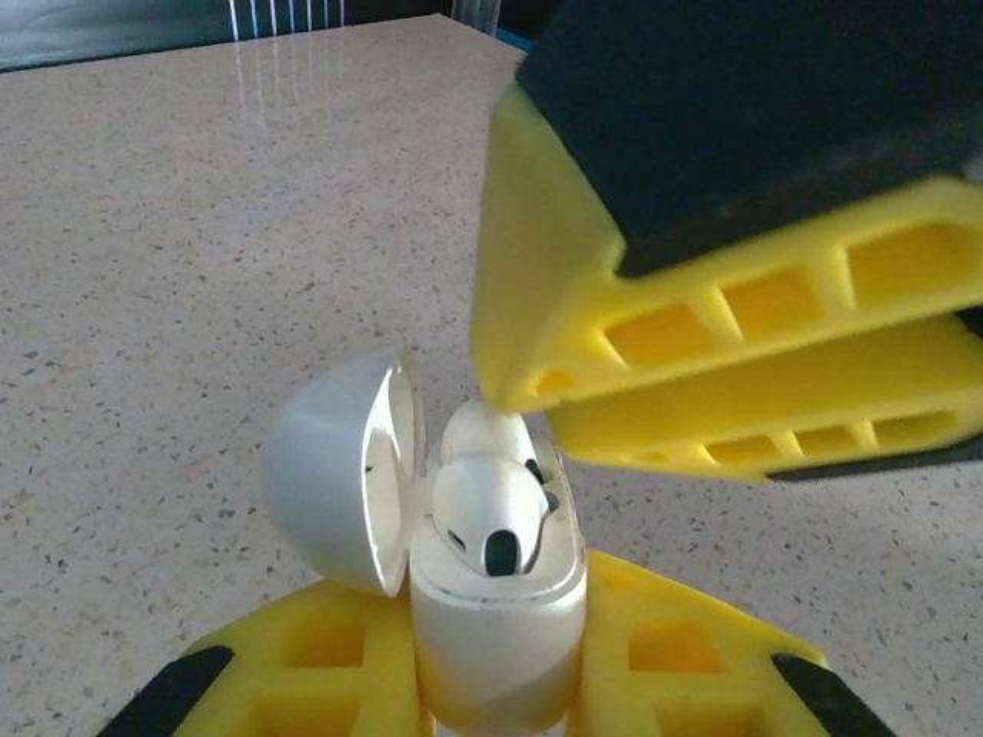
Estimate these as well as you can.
Operator: Where should a robot be, left or right of the lid, to pull it away from the side edge of the picture it's nearest?
Robot: right
Operator: A hand reaching in from which edge of the photo is more likely to knock the lid, right or left?
Robot: left
